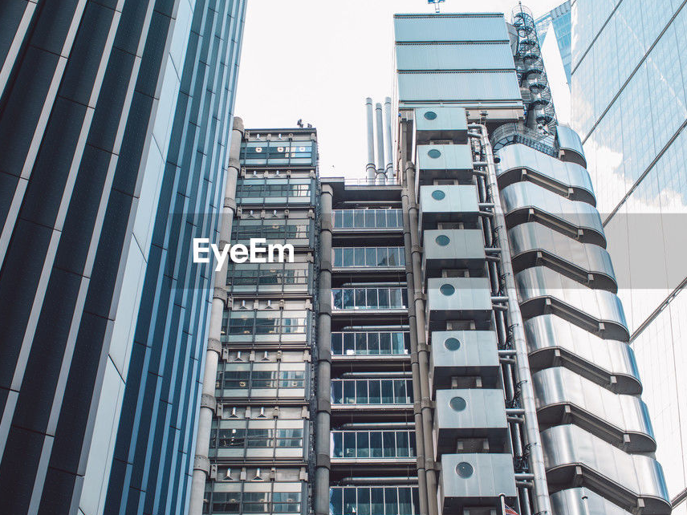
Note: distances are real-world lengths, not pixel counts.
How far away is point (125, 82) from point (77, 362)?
8.20m

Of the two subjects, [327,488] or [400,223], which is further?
[400,223]

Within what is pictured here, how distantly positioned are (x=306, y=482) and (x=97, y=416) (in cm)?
3994

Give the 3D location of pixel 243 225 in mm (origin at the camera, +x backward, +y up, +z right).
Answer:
(-72499, 2644, -8130)

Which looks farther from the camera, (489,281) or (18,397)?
(489,281)

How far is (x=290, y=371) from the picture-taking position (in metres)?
63.7

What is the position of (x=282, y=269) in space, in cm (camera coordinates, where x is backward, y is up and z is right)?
(-6942, -91, -478)

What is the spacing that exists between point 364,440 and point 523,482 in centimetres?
1174

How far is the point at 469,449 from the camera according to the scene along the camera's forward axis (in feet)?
191

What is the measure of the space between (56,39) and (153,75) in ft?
19.3

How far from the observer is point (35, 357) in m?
19.2

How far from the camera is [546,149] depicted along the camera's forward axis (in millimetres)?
77110

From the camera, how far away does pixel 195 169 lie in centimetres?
4667

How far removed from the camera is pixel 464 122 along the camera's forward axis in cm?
7618

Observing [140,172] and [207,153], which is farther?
[207,153]

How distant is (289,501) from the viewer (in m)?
57.9

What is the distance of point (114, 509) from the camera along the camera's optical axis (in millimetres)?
31762

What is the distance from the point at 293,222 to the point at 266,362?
13311 mm

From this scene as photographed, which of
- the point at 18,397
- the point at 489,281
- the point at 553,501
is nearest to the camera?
the point at 18,397

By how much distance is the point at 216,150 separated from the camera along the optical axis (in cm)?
5363

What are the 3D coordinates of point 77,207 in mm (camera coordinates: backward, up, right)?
(-21782, 1231, -6532)

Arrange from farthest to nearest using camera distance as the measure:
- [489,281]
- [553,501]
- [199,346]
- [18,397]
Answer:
[489,281], [553,501], [199,346], [18,397]

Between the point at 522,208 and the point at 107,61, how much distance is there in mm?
50288
